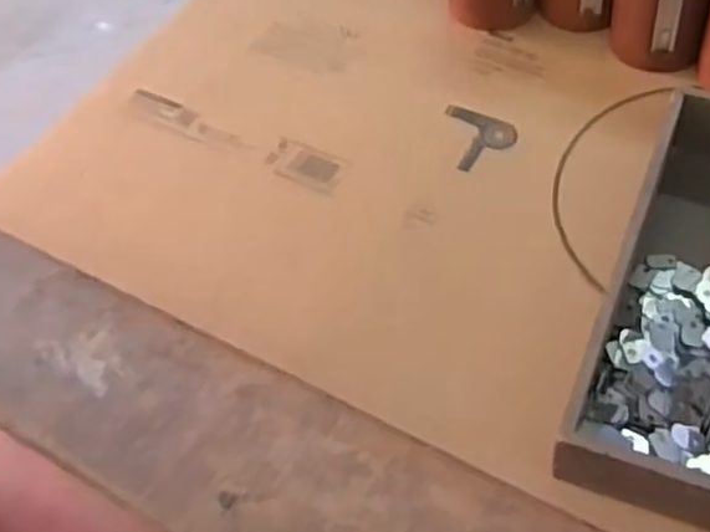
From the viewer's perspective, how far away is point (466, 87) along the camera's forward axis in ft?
2.17

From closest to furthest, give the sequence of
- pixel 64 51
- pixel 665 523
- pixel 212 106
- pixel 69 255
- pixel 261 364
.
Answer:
pixel 665 523, pixel 261 364, pixel 69 255, pixel 212 106, pixel 64 51

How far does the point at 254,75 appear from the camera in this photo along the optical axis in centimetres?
70.3

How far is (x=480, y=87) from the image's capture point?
66.0 centimetres

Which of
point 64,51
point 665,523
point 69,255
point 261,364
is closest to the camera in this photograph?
point 665,523

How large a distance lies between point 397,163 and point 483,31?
16.0 centimetres

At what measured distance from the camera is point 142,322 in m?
0.60

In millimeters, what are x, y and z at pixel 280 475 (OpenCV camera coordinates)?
(-45, 130, 527)

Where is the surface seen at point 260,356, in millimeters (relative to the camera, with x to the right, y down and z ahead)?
(-60, 58, 548)

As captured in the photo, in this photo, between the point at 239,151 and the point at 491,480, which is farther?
the point at 239,151

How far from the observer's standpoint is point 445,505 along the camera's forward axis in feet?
1.62

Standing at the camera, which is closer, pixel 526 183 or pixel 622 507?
pixel 622 507

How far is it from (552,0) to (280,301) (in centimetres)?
34.4

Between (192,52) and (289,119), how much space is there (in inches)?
4.91

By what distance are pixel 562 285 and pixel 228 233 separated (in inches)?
9.46

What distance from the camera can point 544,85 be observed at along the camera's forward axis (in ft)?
2.15

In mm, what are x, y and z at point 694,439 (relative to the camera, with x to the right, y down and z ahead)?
(194, 100, 449)

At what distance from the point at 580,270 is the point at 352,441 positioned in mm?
191

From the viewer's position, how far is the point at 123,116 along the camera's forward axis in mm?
698

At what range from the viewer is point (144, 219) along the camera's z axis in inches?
24.49

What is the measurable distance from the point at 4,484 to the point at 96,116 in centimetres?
34.6

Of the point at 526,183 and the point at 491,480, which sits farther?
the point at 526,183

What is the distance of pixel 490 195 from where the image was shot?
1.961 feet
